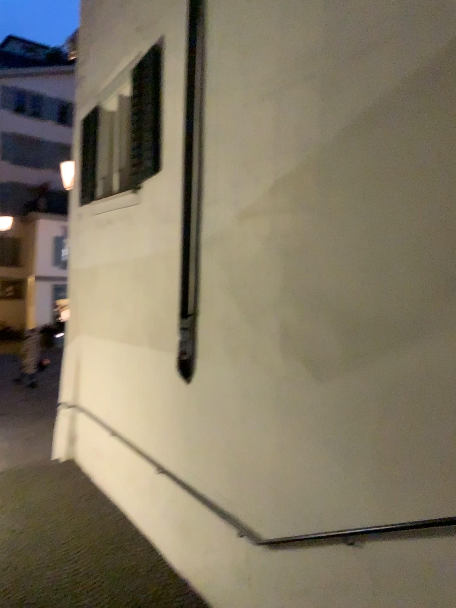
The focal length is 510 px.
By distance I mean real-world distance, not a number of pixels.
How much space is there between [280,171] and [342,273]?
0.94m

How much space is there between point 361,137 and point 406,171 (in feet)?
1.30

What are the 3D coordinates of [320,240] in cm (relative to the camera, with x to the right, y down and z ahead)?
(58, -35, 312)

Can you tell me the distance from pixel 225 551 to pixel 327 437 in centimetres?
166

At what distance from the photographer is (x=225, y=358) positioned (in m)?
4.11

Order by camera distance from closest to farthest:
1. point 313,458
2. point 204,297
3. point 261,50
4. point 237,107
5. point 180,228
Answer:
point 313,458 < point 261,50 < point 237,107 < point 204,297 < point 180,228

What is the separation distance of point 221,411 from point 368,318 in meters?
1.80

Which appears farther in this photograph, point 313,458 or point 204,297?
point 204,297

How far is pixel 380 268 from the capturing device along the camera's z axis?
270 centimetres

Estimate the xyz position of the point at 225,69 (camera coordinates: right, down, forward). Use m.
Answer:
(-0.01, -1.87, 4.15)

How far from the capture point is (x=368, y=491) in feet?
8.97

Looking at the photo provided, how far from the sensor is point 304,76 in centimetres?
324

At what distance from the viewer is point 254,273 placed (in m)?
3.76

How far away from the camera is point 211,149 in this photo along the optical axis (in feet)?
14.3

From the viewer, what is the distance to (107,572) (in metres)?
4.53

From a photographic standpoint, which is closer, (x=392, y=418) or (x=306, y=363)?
(x=392, y=418)

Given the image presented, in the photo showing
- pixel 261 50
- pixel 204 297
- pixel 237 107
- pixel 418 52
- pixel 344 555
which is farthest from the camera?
pixel 204 297

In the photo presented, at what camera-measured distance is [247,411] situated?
12.5ft

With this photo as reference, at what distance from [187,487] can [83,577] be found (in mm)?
1170

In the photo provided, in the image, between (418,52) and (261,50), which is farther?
(261,50)

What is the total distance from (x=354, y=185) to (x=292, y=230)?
2.02ft

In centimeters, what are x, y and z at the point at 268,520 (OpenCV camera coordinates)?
(29, 156, 355)

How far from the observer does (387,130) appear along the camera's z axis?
2629 millimetres
